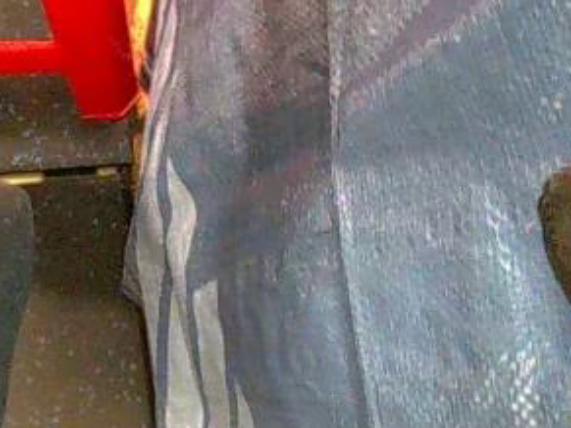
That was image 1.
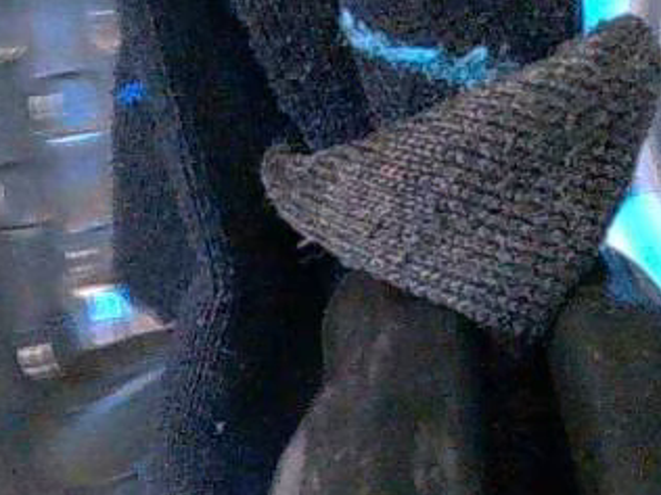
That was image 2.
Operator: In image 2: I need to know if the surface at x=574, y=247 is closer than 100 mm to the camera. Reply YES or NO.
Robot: YES
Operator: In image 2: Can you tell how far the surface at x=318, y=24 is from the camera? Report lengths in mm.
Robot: 79 mm
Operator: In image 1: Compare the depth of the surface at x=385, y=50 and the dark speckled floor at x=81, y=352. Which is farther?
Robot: the dark speckled floor at x=81, y=352
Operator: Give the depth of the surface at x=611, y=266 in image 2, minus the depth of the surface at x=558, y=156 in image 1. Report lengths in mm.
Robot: -129 mm
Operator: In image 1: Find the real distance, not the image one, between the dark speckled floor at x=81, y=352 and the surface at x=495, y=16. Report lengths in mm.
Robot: 614 mm
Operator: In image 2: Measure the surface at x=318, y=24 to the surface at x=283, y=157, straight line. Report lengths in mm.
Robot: 13 mm
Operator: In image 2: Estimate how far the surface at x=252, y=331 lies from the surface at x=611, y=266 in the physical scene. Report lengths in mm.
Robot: 38 mm
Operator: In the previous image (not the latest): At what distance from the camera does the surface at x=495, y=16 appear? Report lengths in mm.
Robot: 210 mm
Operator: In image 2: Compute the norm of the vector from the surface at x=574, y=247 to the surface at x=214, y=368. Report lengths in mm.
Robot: 42 mm
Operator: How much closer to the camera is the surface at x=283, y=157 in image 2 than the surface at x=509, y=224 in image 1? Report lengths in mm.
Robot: 135 mm
